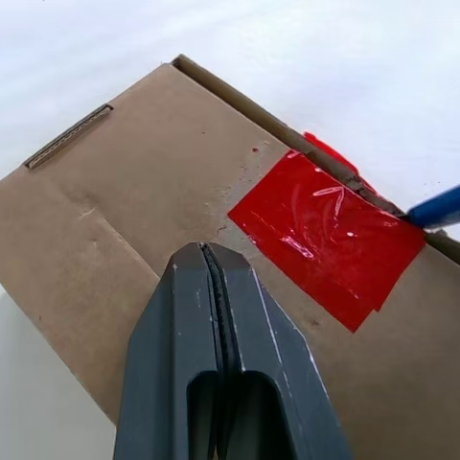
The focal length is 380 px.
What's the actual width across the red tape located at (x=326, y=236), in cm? The true width of the red tape located at (x=326, y=236) is 4.8 centimeters.
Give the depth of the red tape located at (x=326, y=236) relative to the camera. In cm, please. The estimated depth of the red tape located at (x=326, y=236) from the camera is 10.9 centimeters.
